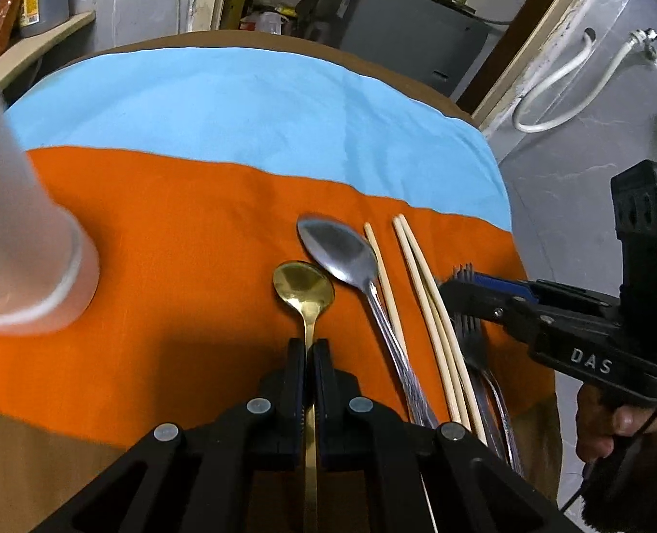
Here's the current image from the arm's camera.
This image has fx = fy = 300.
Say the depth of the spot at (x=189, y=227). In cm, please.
13.5 cm.
